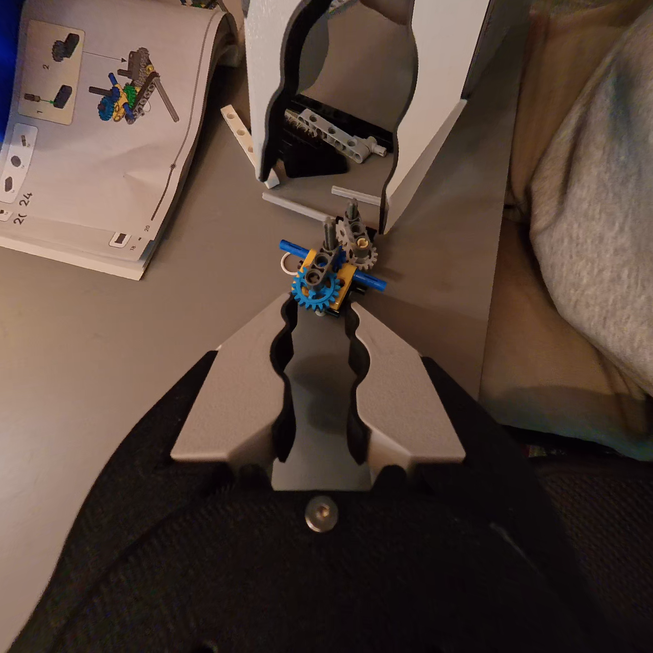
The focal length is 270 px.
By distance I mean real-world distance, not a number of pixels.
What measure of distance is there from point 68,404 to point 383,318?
0.584 feet

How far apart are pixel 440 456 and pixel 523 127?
10.92 inches

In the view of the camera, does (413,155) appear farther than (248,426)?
Yes

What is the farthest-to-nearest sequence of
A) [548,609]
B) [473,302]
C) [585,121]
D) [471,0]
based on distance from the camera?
[585,121]
[473,302]
[471,0]
[548,609]

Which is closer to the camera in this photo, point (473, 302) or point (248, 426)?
point (248, 426)

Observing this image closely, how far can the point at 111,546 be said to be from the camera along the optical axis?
0.049 meters

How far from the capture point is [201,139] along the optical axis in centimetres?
18.8

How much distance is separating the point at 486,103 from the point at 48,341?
316mm

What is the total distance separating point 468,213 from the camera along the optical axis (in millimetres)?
169

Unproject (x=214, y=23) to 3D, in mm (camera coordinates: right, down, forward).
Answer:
(-71, -191, 172)

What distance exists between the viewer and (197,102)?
0.575 ft

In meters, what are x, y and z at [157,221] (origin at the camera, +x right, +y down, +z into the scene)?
(-0.102, -0.064, 0.166)

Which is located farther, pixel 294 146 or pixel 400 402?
pixel 294 146

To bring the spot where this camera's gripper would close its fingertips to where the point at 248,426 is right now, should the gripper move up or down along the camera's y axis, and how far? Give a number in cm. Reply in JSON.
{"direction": "down", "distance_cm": 4.0}

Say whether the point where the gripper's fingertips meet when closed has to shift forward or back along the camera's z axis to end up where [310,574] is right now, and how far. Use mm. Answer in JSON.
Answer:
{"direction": "back", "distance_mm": 110}

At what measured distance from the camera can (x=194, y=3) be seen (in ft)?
0.701

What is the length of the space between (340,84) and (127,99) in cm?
14.2

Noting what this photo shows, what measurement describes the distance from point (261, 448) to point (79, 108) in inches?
9.84

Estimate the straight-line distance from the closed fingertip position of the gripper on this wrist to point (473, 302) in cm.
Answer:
8.4

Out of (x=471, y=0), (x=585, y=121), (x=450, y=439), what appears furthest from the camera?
(x=585, y=121)

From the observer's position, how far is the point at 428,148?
0.119m

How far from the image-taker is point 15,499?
137 mm

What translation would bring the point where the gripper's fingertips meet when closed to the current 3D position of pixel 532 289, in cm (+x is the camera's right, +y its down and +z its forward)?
(16.7, -1.5, 6.9)

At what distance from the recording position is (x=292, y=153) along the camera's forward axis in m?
0.167

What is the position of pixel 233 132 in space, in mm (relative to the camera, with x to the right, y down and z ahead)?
(-62, -129, 182)

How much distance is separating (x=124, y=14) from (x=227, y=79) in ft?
0.211

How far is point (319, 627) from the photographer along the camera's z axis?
3.8 cm
